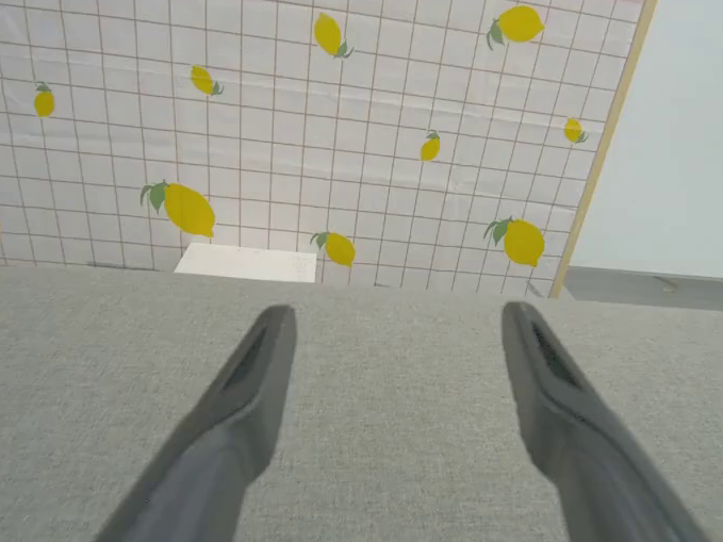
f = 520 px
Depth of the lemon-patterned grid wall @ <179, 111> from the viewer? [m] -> 0.825 meters.
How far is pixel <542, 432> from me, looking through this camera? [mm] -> 95 millimeters.
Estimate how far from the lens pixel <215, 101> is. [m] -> 0.822 meters.
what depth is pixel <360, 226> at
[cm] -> 93.4 centimeters.
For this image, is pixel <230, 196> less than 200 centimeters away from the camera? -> Yep.
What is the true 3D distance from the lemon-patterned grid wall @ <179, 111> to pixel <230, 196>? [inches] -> 6.0 inches.
